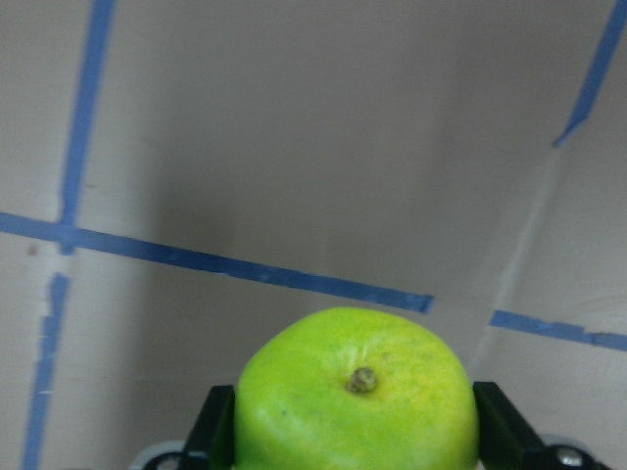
Q: How far back from the lens is the spot at pixel (244, 376)?
A: approximately 14.7 centimetres
Q: For this image, is the camera closer to the spot at pixel (382, 32) or not, when compared with the spot at pixel (558, 261)? Answer yes or no.
A: yes
Q: Judging by depth only, is the spot at pixel (175, 45) nearer to the viewer than the spot at pixel (421, 296)? Answer yes or no.
A: yes
Q: What's the distance to the spot at pixel (10, 181) from the camera position?
A: approximately 22.1 centimetres
Q: Distance, the spot at pixel (421, 296) to the spot at pixel (10, 181)?
A: approximately 21.9 centimetres
Q: What is the distance between the camera and the spot at pixel (244, 210)?
A: approximately 23.4 centimetres
Q: Kindly provide the distance between the spot at pixel (382, 32) and the spot at pixel (558, 261).
A: approximately 15.8 centimetres
